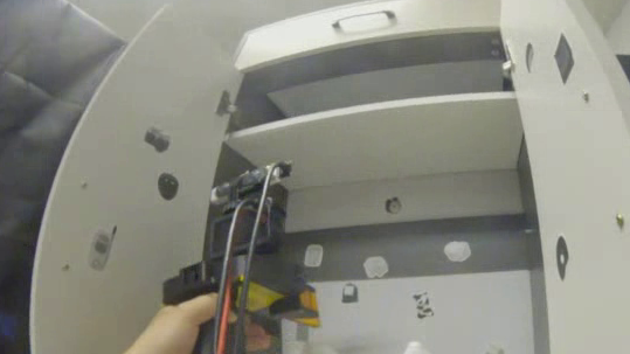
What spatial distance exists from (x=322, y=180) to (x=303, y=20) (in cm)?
40.1

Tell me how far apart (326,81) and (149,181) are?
0.424 metres

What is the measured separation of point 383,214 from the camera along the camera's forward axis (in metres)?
0.767

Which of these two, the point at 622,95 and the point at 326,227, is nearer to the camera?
the point at 622,95

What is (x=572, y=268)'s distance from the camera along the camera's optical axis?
0.241m

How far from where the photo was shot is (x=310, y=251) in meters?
0.791

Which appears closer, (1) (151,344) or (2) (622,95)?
(2) (622,95)

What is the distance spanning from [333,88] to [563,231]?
0.595 m

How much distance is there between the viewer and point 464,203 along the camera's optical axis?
2.315ft

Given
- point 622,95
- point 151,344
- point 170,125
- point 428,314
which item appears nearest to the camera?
point 622,95

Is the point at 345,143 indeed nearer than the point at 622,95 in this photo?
No

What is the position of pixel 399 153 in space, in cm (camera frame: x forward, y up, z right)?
(69.7, 5.2, 15.4)

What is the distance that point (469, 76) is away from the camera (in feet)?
2.237

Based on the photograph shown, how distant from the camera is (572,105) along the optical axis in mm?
229

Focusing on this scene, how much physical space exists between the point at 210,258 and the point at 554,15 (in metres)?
0.418

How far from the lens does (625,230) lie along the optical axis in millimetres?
143

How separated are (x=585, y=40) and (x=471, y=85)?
557 millimetres

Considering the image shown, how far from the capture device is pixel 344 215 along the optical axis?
80.1cm

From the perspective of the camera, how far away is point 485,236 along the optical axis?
0.654m

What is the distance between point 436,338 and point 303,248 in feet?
1.161

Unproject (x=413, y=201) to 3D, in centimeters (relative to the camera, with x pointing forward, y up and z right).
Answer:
(75.5, -5.6, 20.1)

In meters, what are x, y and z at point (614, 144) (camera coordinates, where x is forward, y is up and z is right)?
(0.158, 0.032, 0.155)

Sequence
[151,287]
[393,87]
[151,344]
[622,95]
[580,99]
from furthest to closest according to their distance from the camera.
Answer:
[393,87] → [151,287] → [151,344] → [580,99] → [622,95]
